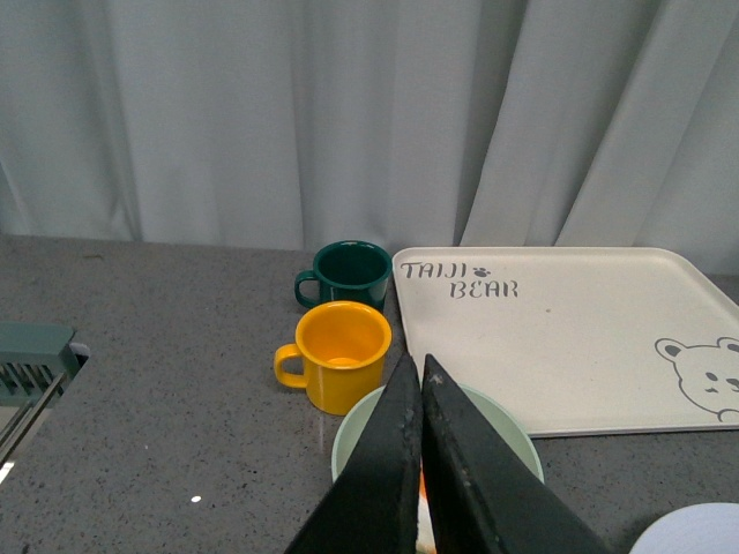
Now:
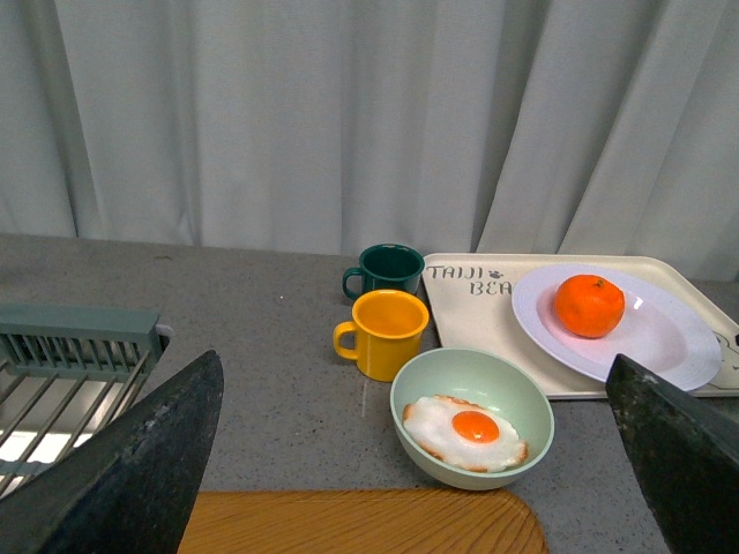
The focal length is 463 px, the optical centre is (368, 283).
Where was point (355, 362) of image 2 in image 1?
[304, 391]
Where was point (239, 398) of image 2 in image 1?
[156, 441]
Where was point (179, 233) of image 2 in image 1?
[114, 228]
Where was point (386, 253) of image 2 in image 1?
[345, 254]
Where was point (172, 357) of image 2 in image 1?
[82, 386]
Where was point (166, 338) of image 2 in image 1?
[84, 358]
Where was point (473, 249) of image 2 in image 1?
[457, 242]
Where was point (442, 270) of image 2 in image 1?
[419, 268]
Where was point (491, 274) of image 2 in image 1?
[476, 271]
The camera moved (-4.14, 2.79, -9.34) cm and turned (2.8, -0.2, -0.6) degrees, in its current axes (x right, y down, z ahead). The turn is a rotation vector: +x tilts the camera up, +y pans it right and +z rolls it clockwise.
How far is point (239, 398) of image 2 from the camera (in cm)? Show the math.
Same point in image 1: (156, 441)
Lens distortion: small
With the camera's turn undone = (156, 441) rotated by (-2.8, 0.2, 0.6) degrees = (152, 464)
Parallax in x = 152 − 239 = -87 px
Pixels from centre = 152 − 368 = -216 px
Depth = (focal length × move right − pixels from centre × move ahead) / parallax = (463 × (-4.14) − (-216) × (-9.34)) / (-87) = (-1916.82 − 2017.44) / (-87) = -3934.26 / (-87) = 45.2 cm
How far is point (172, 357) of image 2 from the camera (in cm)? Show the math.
Same point in image 1: (82, 386)
Lens distortion: small
With the camera's turn undone = (82, 386) rotated by (-2.8, 0.2, 0.6) degrees = (80, 407)
Parallax in x = 80 − 172 = -92 px
Pixels from centre = 80 − 368 = -288 px
Depth = (focal length × move right − pixels from centre × move ahead) / parallax = (463 × (-4.14) − (-288) × (-9.34)) / (-92) = (-1916.82 − 2689.92) / (-92) = -4606.74 / (-92) = 50.1 cm
